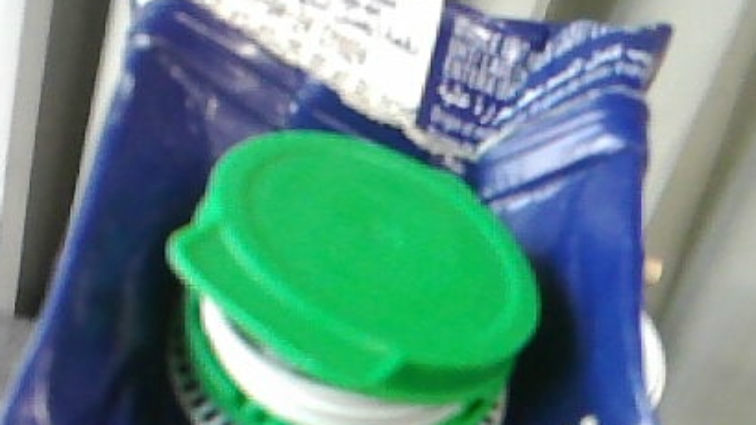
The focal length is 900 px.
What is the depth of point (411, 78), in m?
0.094
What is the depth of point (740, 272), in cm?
64.6
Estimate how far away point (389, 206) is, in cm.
7.9
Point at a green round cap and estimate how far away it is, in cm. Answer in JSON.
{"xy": [353, 257], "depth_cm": 7.3}
